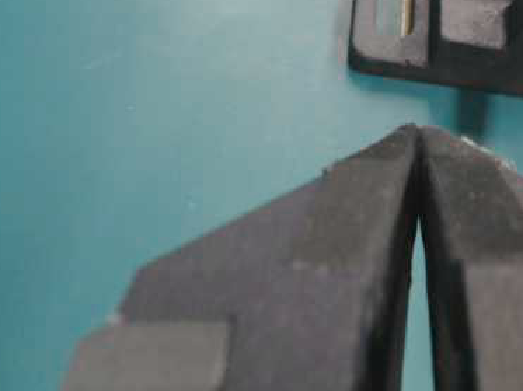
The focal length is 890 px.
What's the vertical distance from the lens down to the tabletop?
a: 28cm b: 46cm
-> a
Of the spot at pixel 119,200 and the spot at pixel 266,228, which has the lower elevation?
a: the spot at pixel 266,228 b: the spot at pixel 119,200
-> b
